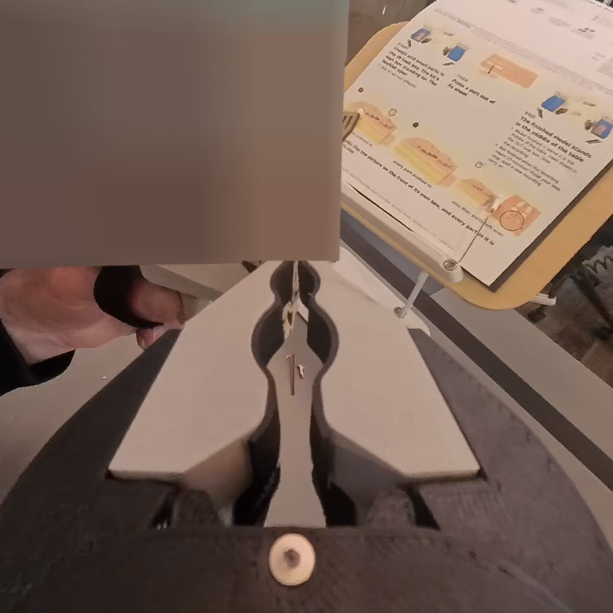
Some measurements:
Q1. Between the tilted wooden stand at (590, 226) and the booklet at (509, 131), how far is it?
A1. 0.128 meters

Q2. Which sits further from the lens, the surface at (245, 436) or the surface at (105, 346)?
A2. the surface at (105, 346)

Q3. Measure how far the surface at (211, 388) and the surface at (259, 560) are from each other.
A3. 0.035 meters

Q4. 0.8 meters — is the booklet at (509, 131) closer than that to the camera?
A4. yes

